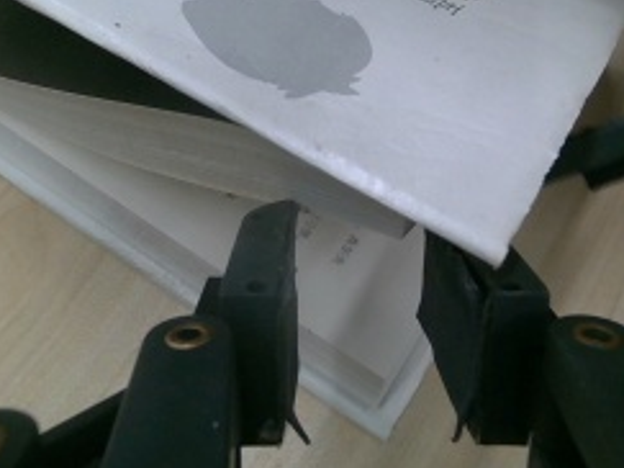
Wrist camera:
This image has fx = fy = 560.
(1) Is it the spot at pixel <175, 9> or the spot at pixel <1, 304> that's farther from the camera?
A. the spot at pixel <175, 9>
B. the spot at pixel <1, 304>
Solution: B. the spot at pixel <1, 304>
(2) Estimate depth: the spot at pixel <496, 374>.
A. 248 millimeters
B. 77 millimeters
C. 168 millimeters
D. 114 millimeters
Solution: B. 77 millimeters
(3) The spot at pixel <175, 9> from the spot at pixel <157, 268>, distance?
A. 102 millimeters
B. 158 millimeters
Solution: A. 102 millimeters
